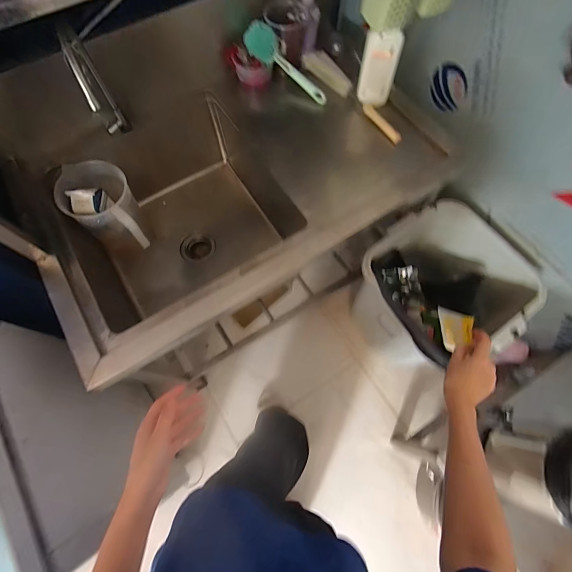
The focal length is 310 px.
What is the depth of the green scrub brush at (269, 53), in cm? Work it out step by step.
Edges: (253, 20), (321, 105)
Real size across the line of sight ≈ 29.8 cm
Apparent size = √((321 - 253)² + (105 - 20)²) = 109 px
Depth = focal length · real size / apparent size = 310 · 29.8 / 109 = 84.8 cm
